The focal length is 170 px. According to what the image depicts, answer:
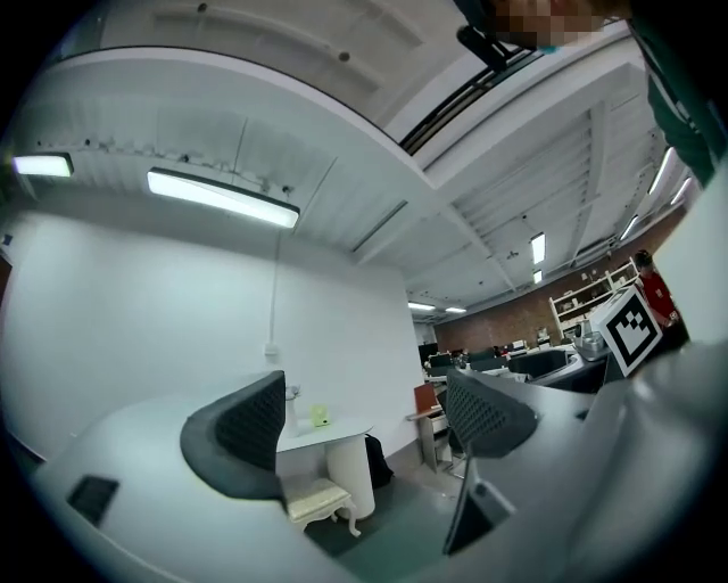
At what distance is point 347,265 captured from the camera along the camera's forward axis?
212.7 cm

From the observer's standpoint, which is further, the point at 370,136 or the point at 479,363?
the point at 479,363

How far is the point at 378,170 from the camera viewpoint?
104.1 cm

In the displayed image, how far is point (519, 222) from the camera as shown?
196.9 cm

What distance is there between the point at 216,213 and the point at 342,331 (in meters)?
1.76

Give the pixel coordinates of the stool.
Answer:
(313, 497)

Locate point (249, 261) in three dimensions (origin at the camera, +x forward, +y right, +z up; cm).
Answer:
(137.9, -107.3, 25.0)

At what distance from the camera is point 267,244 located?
155.3 cm

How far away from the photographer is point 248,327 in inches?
46.78

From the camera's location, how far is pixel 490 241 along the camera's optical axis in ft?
7.81

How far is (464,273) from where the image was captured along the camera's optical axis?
3.43m

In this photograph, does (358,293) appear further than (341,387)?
Yes

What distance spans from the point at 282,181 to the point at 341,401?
6.533 ft

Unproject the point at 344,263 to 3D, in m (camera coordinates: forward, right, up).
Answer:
(2.103, -0.289, 0.312)

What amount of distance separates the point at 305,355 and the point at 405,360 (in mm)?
1319

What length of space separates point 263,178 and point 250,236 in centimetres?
58.9

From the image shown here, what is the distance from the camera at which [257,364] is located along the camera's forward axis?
112.6 cm

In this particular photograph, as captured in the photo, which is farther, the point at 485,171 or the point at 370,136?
the point at 485,171
